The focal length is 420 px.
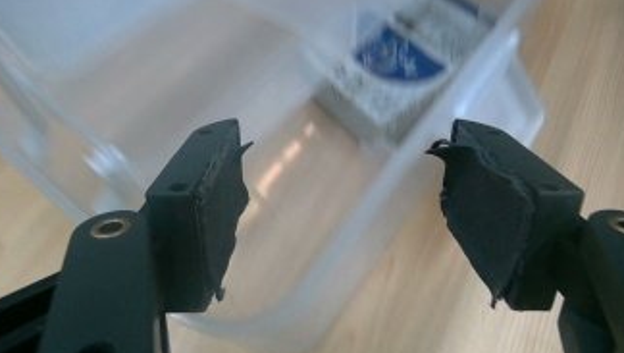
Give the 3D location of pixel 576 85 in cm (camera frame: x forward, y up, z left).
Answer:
(30.7, 6.8, -19.9)

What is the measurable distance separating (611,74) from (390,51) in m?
0.18

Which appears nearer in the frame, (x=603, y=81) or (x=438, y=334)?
(x=438, y=334)

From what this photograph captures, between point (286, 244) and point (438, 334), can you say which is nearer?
point (438, 334)

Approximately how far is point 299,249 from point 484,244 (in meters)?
0.17

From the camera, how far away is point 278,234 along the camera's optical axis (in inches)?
10.45

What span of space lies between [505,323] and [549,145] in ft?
0.42

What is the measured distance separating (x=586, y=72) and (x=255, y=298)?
293 millimetres

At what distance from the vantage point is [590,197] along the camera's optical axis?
0.26m

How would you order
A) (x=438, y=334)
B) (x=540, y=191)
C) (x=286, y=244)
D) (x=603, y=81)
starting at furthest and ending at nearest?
(x=603, y=81) > (x=286, y=244) > (x=438, y=334) > (x=540, y=191)

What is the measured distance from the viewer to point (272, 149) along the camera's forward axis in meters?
0.30

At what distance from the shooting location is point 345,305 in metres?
0.24

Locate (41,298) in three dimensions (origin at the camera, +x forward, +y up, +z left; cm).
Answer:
(7.0, -2.0, 4.5)

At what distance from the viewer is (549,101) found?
0.30m

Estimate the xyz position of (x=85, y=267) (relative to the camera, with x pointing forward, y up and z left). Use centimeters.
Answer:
(6.6, -1.4, 3.6)

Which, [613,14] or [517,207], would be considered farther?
[613,14]

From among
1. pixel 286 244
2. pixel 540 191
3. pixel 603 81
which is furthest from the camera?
pixel 603 81

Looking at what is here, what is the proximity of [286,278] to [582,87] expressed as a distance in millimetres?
258

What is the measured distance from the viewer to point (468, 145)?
3.83 inches

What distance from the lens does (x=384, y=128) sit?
268mm

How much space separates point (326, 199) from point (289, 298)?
0.224ft

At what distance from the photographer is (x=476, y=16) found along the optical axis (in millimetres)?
292

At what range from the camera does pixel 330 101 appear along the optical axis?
0.29m
